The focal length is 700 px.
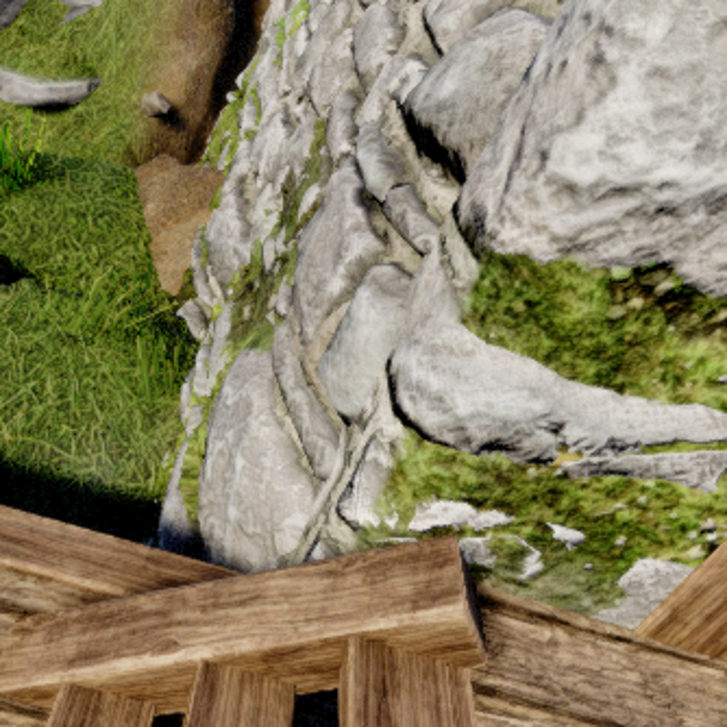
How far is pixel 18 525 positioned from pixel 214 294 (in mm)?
2039

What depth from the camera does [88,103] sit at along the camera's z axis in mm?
5329

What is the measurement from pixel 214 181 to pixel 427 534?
3435 mm

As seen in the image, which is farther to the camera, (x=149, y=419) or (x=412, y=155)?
(x=149, y=419)

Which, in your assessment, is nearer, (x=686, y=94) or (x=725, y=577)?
(x=686, y=94)

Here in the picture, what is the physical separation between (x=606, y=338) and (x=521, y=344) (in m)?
0.16

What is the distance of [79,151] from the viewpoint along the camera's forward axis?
16.9ft

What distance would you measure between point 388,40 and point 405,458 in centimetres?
165

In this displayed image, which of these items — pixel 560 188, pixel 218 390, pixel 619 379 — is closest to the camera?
pixel 560 188

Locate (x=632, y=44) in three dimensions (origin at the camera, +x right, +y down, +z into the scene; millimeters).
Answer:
(435, -521, 1102)

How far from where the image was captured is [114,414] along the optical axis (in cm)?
326

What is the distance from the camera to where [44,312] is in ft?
10.3

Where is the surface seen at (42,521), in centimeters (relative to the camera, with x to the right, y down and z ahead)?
(-93, 44, 203)

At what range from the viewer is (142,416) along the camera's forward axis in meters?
3.32

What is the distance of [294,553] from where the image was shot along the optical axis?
212 centimetres

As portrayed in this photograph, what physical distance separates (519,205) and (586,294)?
21 cm

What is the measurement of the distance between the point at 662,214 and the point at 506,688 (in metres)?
1.07

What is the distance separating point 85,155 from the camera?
5.10 m

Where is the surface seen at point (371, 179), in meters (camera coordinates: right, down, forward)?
(0.02, -0.52, 1.91)

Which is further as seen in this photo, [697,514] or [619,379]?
[697,514]

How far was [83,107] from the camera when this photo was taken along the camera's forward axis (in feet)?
17.5

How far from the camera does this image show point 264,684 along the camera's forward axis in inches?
64.0

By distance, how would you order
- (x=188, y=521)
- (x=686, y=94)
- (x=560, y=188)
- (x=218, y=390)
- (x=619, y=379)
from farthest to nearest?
(x=218, y=390), (x=188, y=521), (x=619, y=379), (x=560, y=188), (x=686, y=94)
